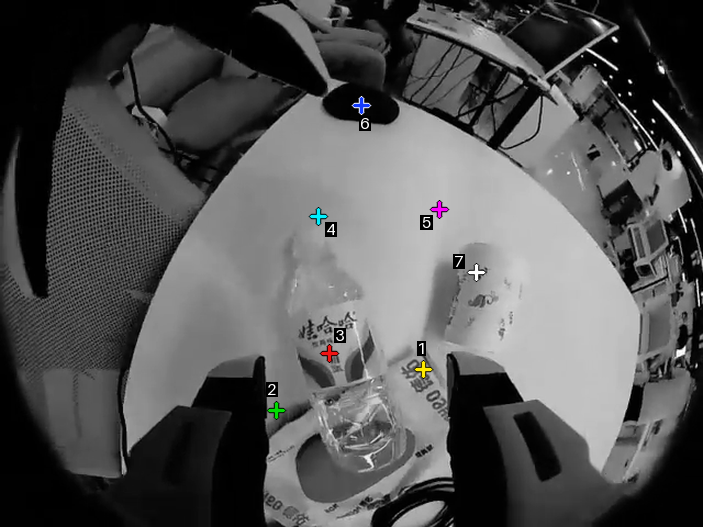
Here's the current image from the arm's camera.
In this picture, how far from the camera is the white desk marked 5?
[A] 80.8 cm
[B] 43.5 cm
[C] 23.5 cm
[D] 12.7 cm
C
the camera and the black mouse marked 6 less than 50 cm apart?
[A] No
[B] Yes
B
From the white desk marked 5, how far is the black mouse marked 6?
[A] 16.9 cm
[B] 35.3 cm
A
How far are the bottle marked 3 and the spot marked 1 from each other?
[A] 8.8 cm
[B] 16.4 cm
A
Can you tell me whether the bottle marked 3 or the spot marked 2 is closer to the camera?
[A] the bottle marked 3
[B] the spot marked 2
A
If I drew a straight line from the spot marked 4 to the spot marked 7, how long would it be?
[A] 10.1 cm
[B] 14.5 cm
B
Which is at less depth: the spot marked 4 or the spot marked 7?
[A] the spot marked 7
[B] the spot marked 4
A
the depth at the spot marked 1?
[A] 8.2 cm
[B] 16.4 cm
B
